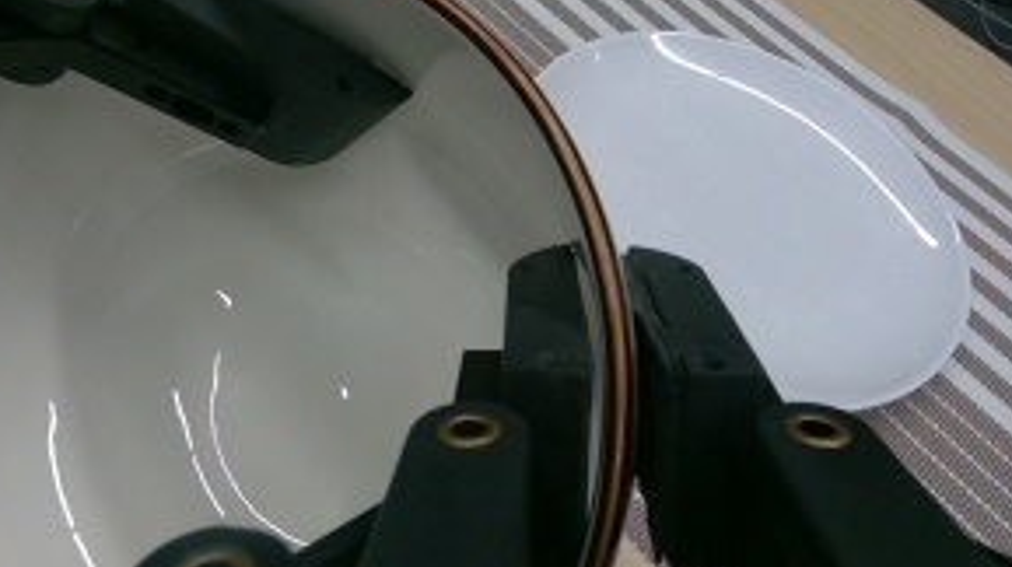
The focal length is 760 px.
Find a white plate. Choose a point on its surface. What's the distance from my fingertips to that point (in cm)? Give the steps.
Where the fingertips would meet: pixel (594, 302), depth: about 11.2 cm
White plate: pixel (761, 180), depth: about 34.2 cm
Ahead = object depth - fingertip depth = 34.2 - 11.2 = 23.0 cm
Right of the fingertips: about 9.3 cm
Down from the fingertips: about -4.2 cm
Total distance = sqrt(ahead^2 + right^2 + down^2) = sqrt(23.0^2 + 9.3^2 + (-4.2)^2) = 25.2 cm
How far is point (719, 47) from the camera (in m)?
0.377
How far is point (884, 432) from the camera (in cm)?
28.2
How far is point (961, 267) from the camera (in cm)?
32.1
